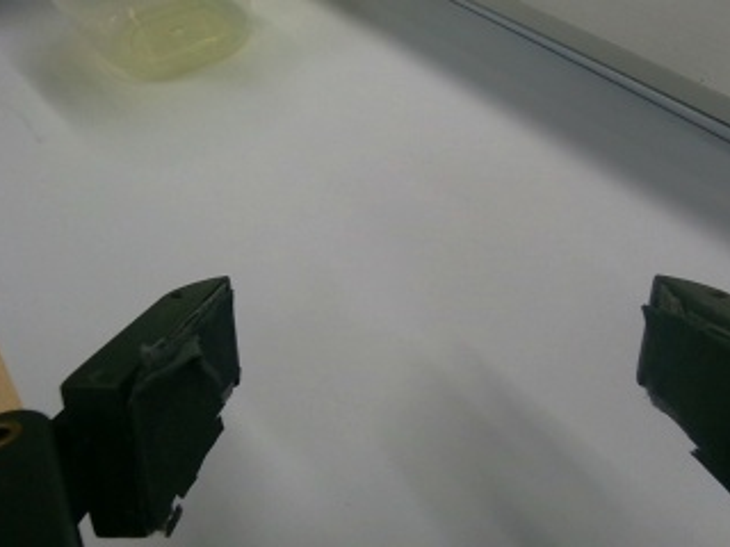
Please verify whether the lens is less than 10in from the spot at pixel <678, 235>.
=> Yes
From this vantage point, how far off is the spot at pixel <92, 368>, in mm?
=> 67mm
